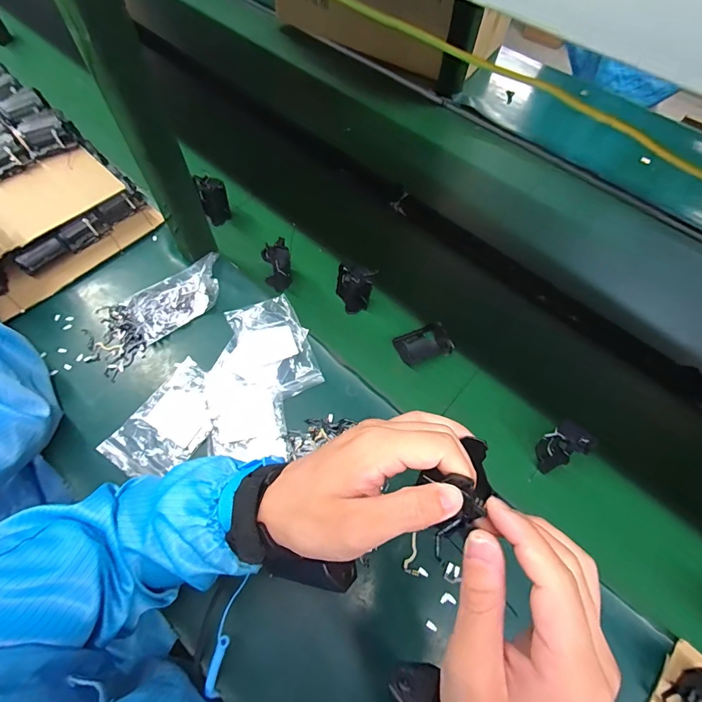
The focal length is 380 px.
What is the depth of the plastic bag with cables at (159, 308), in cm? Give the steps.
Edges: (82, 359), (215, 262)
Real span ≈ 23.9 cm
Apparent span = √((215 − 82)² + (359 − 262)²) = 165 px
Distance from the camera = focal length × real span / apparent span = 380 × 23.9 / 165 = 55.0 cm
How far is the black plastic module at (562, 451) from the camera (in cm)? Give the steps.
Edges: (535, 467), (593, 438)
Real span ≈ 8.0 cm
Apparent span = √((593 − 535)² + (467 − 438)²) = 65 px
Distance from the camera = focal length × real span / apparent span = 380 × 8.0 / 65 = 46.8 cm
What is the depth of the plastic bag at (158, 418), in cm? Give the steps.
Edges: (206, 374), (115, 466)
Real span ≈ 16.6 cm
Apparent span = √((206 − 115)² + (466 − 374)²) = 129 px
Distance from the camera = focal length × real span / apparent span = 380 × 16.6 / 129 = 48.9 cm
